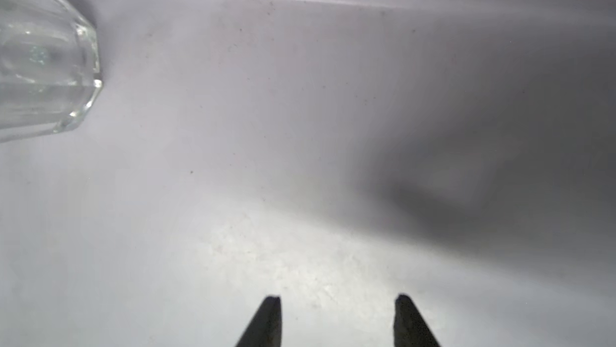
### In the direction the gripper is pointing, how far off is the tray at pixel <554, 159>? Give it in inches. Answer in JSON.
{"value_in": 2.0}

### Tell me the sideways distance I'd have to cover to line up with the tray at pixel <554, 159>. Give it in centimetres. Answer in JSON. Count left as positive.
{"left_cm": -8.4}

